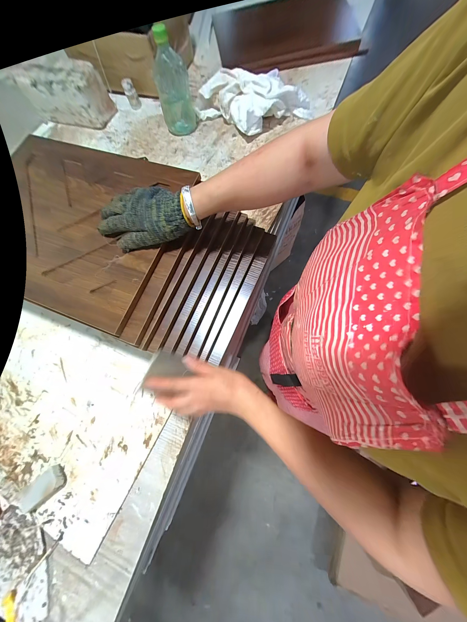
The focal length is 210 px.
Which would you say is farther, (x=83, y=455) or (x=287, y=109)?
(x=287, y=109)

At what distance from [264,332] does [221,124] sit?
38.72 inches

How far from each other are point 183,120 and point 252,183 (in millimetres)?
472

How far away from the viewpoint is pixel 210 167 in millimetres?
554

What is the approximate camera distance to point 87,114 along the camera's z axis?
2.020 feet

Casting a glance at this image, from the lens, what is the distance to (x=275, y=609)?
0.992m

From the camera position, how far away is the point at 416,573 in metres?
0.176

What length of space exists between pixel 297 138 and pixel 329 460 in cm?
40.5

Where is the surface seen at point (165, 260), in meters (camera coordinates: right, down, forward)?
(-0.118, -0.089, 0.361)

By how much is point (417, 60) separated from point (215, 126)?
0.573 m

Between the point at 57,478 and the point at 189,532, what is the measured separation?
1130 millimetres

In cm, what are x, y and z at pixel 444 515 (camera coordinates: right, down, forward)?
(15.7, 15.2, 15.4)

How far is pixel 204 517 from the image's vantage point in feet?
3.629

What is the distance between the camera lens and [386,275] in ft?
0.550

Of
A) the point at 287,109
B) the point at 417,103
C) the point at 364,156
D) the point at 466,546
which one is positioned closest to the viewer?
the point at 466,546

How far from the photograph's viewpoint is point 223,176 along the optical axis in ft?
0.998

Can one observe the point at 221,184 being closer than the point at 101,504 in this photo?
Yes

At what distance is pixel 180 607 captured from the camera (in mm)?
1006

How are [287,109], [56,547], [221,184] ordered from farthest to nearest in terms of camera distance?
[287,109] > [56,547] > [221,184]

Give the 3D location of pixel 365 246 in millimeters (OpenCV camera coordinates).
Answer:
(120, -58, 188)

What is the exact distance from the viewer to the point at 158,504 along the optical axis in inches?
13.93

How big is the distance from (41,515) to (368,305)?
0.609 m

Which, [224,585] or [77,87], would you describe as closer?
[77,87]
